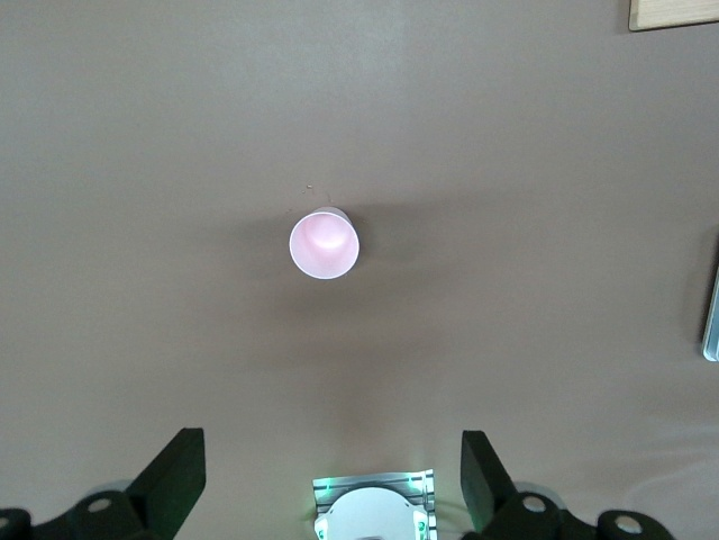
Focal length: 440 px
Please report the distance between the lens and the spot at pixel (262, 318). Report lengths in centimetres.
59 centimetres.
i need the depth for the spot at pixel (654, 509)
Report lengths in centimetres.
73 centimetres.
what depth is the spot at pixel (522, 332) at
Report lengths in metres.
0.61 metres.
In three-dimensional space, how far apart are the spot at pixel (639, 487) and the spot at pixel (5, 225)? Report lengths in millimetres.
1013 millimetres.
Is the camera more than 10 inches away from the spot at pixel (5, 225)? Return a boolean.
True
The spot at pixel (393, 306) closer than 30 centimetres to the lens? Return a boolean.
False
